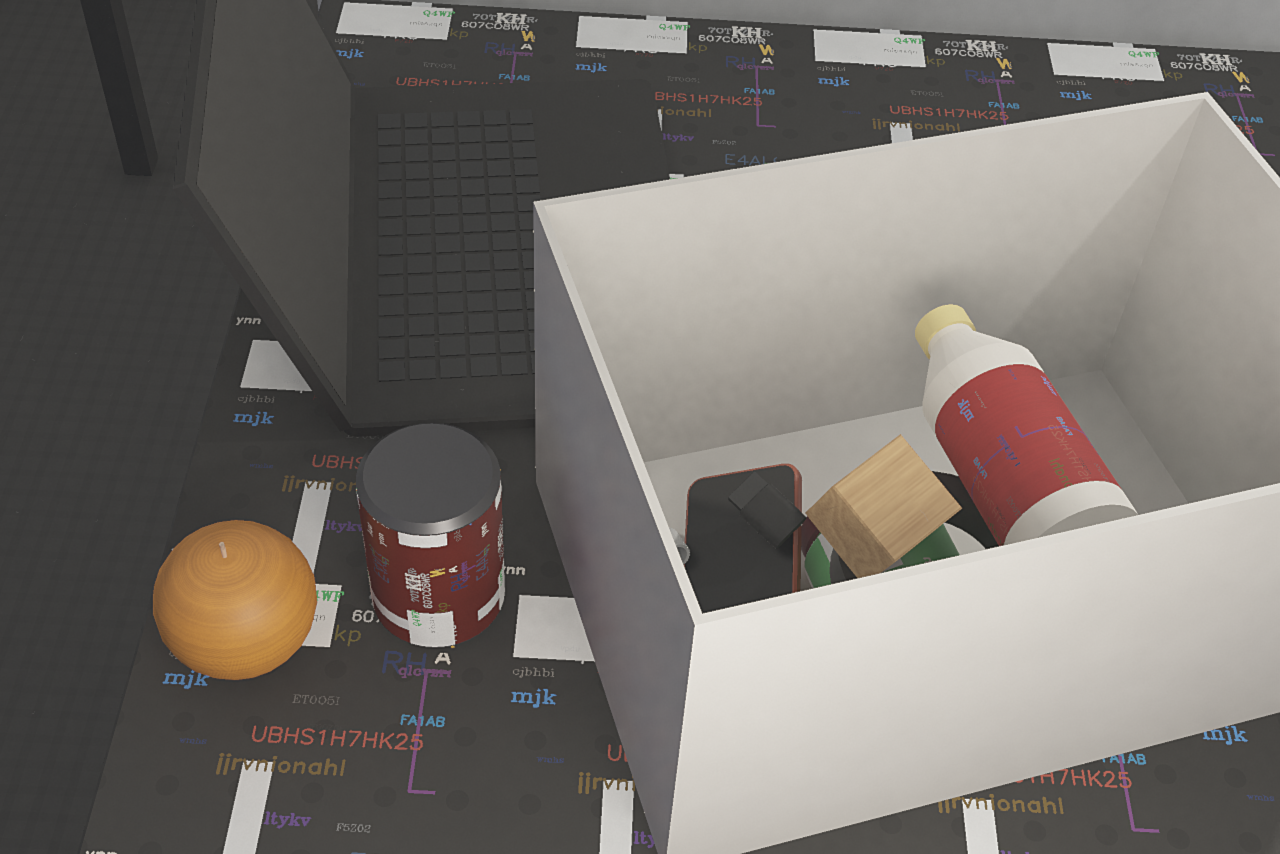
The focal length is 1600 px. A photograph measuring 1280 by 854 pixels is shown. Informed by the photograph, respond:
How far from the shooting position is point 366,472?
81.8 centimetres

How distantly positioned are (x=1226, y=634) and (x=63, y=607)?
155.8cm

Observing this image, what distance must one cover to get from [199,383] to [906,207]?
1.555 metres

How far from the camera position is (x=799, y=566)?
0.863 metres

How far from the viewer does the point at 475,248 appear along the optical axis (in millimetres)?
1073

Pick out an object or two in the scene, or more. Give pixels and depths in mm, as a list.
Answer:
- bottle (1011, 434): 780 mm

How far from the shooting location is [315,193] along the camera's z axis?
1019 mm

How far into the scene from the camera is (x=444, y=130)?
115.3cm

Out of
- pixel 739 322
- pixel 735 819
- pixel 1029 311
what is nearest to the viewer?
pixel 735 819

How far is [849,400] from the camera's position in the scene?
0.984 metres

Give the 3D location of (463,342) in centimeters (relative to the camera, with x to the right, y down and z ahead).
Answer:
(-11.2, -5.4, 101.6)

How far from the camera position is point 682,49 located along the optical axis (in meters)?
1.251

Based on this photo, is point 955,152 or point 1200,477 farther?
point 1200,477

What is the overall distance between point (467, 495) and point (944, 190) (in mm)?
306

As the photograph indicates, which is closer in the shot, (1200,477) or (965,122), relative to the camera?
(1200,477)

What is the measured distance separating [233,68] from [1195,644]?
2.014 feet

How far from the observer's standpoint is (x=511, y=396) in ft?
3.244

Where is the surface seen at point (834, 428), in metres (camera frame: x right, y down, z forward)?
(0.121, 0.001, 0.995)
